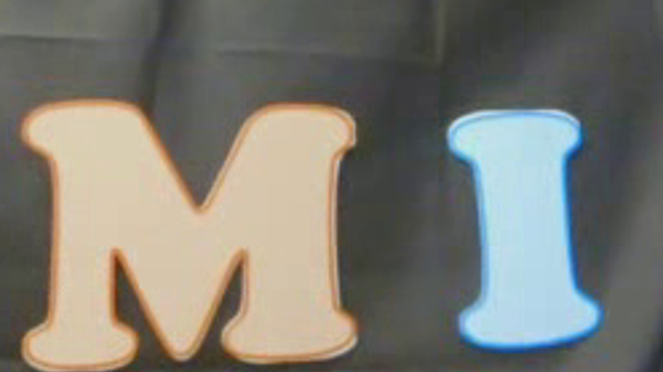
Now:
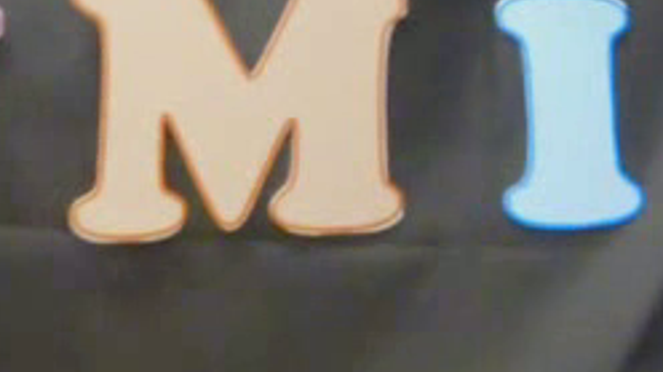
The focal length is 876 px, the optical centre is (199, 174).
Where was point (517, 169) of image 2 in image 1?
[472, 291]
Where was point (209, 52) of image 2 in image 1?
[159, 187]
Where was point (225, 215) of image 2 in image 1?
[177, 346]
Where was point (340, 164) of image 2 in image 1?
[292, 294]
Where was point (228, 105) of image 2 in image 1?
[178, 239]
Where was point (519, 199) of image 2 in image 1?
[475, 320]
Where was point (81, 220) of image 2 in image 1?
[35, 351]
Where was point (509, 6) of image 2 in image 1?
[460, 130]
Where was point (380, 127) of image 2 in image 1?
[332, 256]
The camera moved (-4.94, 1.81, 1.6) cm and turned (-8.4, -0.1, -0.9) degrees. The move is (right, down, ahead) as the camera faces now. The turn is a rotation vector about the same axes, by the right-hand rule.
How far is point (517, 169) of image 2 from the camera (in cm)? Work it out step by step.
Same point in image 1: (472, 291)
Lens distortion: too large to triangulate
Estimated depth ≈ 90.8 cm
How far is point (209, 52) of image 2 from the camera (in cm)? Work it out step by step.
Same point in image 1: (159, 187)
Lens distortion: too large to triangulate
Estimated depth ≈ 89.8 cm
